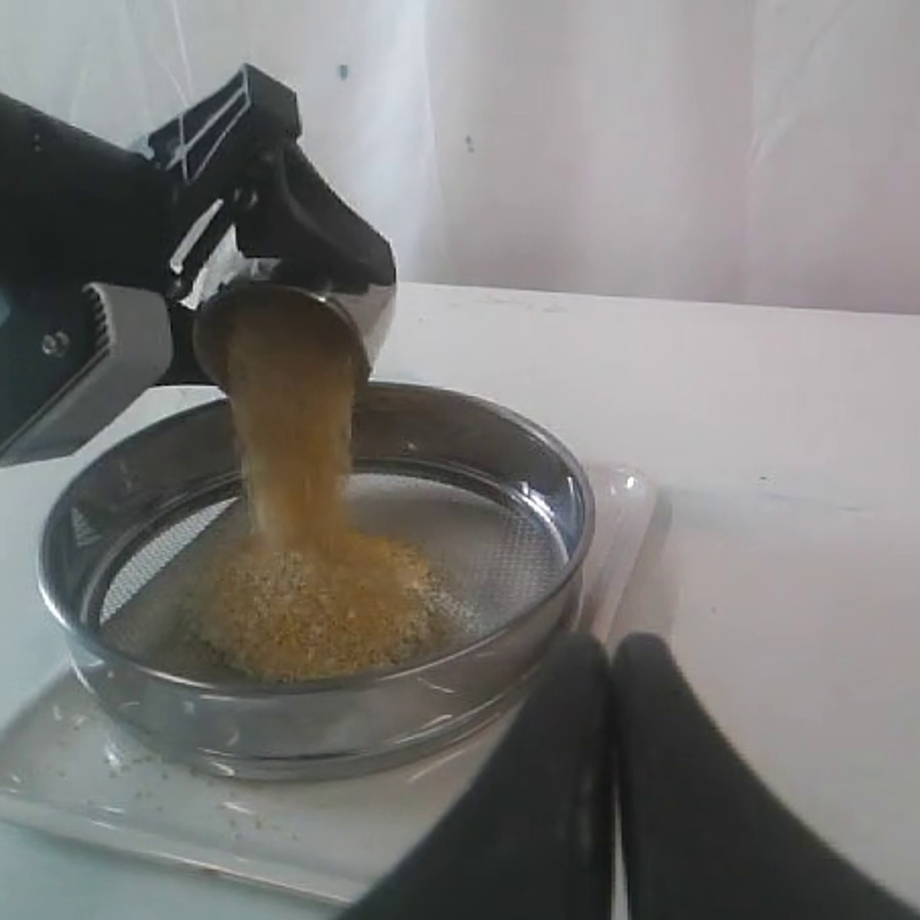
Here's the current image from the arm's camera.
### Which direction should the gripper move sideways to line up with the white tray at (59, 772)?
left

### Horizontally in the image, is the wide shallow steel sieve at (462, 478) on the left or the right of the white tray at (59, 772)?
right

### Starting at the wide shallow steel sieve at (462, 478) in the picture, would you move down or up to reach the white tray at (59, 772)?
down

